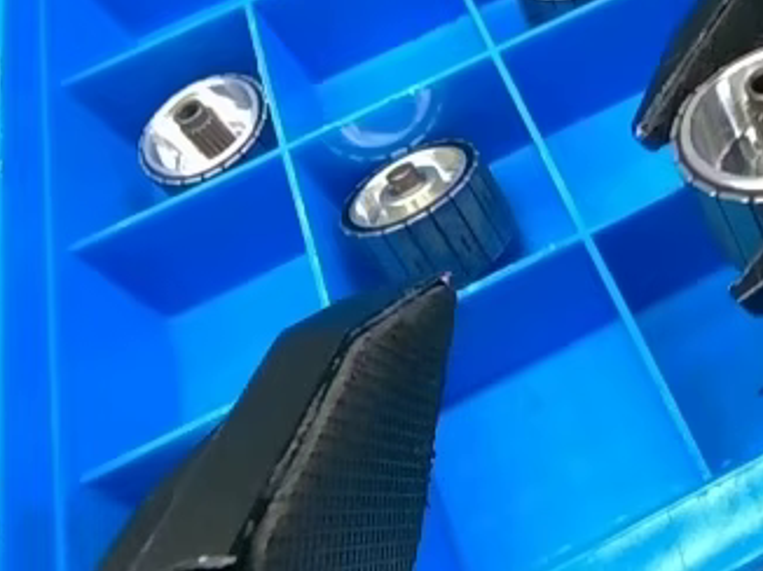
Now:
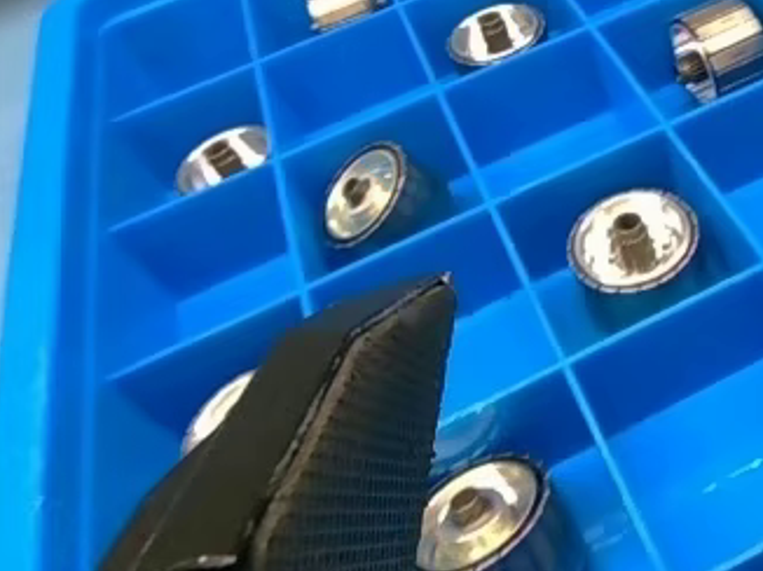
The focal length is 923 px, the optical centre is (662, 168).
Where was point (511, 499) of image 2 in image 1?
[445, 176]
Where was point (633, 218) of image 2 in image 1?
out of view
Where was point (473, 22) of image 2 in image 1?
out of view
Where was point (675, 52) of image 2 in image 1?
out of view
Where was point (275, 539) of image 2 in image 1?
on the gripper
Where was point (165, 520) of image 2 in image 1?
on the gripper
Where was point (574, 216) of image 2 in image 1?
out of view
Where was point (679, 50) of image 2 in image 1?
out of view
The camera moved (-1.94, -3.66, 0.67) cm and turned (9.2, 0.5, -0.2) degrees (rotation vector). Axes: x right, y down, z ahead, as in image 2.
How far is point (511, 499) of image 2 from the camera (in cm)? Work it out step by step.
Match in image 1: (445, 176)
Lens distortion: small
Without the rotation = (445, 176) rotated by (-9.2, -0.5, 0.2) degrees = (433, 325)
Shift in y = 325 - 499 = -174 px
Pixels from centre = 325 - 168 = 157 px
Depth = (focal length * move down - pixels from centre * move ahead) / shift = (923 * (-3.66) - 157 * 0.67) / (-174) = (-3378.18 - 105.19) / (-174) = -3483.37 / (-174) = 20.0 cm
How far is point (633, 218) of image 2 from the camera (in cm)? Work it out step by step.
Match in image 1: out of view, so can't triangulate
Depth ~ 24.5 cm
